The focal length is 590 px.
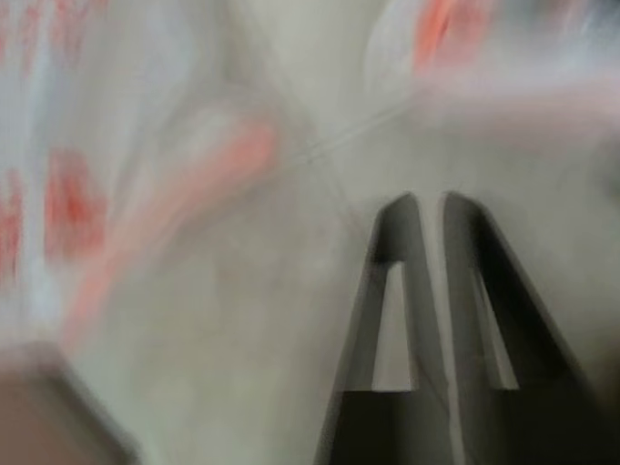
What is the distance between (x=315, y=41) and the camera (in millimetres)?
500

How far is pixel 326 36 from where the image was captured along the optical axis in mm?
499

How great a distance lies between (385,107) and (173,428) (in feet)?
1.17

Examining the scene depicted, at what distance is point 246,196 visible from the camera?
54.5cm

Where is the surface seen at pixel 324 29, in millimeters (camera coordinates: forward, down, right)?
(498, -168, 14)

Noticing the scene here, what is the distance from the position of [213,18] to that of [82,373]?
0.34 metres

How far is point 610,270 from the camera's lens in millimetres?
546

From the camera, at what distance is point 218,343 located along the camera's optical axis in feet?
1.86

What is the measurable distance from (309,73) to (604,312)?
353 millimetres

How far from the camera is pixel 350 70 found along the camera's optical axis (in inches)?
19.94

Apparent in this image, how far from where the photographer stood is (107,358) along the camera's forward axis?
56.3cm

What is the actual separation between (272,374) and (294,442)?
7.8 cm

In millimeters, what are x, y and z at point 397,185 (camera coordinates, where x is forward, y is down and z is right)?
(537, -43, 81)

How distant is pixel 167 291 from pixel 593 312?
0.40 meters

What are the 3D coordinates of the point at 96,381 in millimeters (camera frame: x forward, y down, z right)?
(570, 136, -192)

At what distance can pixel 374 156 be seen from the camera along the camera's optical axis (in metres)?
0.53

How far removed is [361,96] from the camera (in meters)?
0.51

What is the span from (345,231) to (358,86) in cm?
13.1
